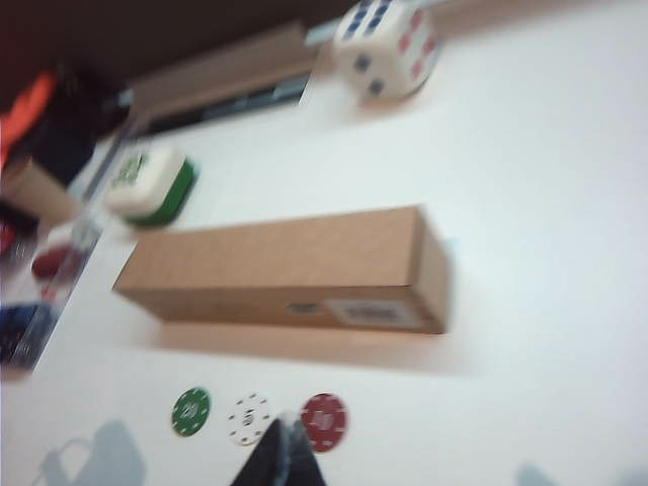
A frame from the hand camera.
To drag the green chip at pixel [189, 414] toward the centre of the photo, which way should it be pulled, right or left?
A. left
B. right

B

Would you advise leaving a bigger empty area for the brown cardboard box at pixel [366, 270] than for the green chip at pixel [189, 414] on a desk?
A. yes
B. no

A

